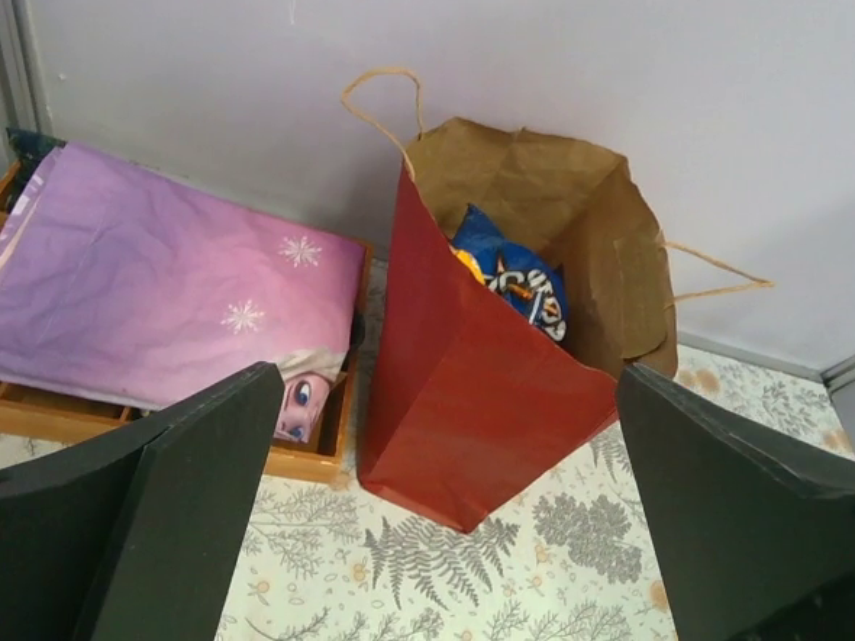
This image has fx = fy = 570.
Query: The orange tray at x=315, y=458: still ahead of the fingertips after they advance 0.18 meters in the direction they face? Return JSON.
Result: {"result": false}
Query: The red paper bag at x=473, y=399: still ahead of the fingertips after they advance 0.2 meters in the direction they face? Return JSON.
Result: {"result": false}
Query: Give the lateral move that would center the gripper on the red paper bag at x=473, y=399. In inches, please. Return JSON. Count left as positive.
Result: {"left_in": -0.5}
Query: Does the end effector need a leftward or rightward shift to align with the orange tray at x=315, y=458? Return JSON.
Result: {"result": "left"}
